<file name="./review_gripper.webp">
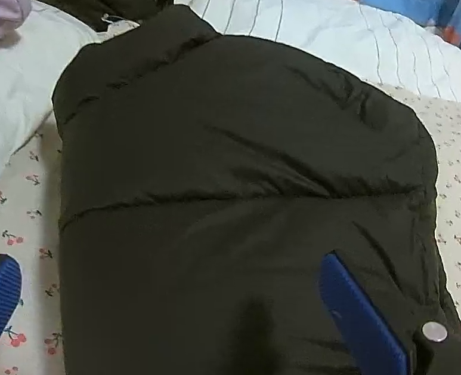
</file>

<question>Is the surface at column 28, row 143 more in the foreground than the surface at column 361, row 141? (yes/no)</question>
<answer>no</answer>
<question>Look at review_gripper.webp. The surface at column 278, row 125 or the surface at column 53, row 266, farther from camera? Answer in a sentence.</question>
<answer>For the surface at column 278, row 125 versus the surface at column 53, row 266, the deeper object is the surface at column 53, row 266.</answer>
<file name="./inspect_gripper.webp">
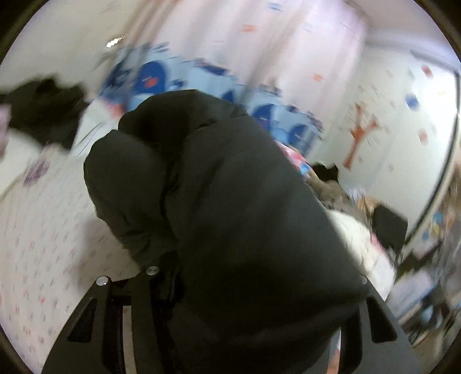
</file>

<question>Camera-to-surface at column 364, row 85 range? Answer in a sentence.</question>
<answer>The z-distance from the camera to the surface at column 364, row 85 is 114.6 cm.</answer>
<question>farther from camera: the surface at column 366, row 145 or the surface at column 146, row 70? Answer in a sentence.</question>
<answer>Checking the surface at column 366, row 145 against the surface at column 146, row 70, the farther from the camera turns out to be the surface at column 366, row 145.</answer>
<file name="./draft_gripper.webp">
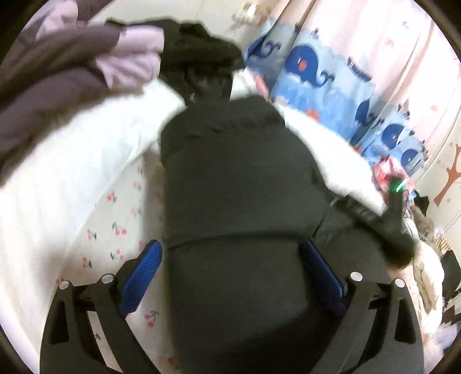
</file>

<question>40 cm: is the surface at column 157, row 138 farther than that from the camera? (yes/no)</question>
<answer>no</answer>
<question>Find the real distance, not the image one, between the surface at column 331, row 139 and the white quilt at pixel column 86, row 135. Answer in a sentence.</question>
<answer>Measured point to point, the surface at column 331, row 139 and the white quilt at pixel column 86, row 135 are 94.7 cm apart.</answer>
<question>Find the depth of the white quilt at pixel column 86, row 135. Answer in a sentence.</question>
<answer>The distance between the lens and the white quilt at pixel column 86, row 135 is 15.1 cm.</answer>
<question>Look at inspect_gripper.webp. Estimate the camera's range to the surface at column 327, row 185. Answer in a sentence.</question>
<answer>Looking through the camera, the surface at column 327, row 185 is about 96.0 cm away.</answer>
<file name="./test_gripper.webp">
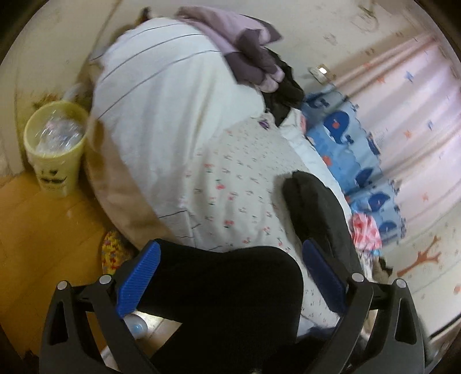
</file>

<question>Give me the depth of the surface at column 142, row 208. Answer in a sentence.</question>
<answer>The depth of the surface at column 142, row 208 is 37.4 cm.</answer>
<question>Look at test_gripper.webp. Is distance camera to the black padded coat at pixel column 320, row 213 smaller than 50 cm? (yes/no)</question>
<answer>yes</answer>
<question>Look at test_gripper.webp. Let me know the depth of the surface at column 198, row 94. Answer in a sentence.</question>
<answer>The z-distance from the camera to the surface at column 198, row 94 is 26.8 cm.</answer>
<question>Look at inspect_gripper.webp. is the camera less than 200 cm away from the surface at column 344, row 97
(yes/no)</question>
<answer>yes</answer>
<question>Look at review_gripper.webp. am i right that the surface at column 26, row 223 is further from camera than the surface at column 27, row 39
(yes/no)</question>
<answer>no</answer>
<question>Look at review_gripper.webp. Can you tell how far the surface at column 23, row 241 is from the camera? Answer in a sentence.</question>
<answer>The image puts the surface at column 23, row 241 at a depth of 26.6 cm.</answer>
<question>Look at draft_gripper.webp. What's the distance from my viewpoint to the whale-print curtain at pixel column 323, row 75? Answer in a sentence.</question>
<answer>The camera's distance to the whale-print curtain at pixel column 323, row 75 comes out to 72.4 cm.</answer>
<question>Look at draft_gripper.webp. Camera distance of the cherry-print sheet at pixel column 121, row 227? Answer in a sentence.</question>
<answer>The depth at the cherry-print sheet at pixel column 121, row 227 is 16.5 cm.</answer>
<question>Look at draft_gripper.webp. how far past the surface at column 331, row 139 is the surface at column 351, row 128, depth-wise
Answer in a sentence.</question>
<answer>The distance from the camera to the surface at column 351, row 128 exceeds that to the surface at column 331, row 139 by 13.3 cm.</answer>
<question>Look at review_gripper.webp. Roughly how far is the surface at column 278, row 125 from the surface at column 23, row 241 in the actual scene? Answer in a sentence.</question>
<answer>The estimated distance from the surface at column 23, row 241 to the surface at column 278, row 125 is 21.8 cm.</answer>
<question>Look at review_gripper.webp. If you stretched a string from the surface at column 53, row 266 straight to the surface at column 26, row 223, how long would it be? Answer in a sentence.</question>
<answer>A straight line from the surface at column 53, row 266 to the surface at column 26, row 223 would be 4.9 cm long.</answer>
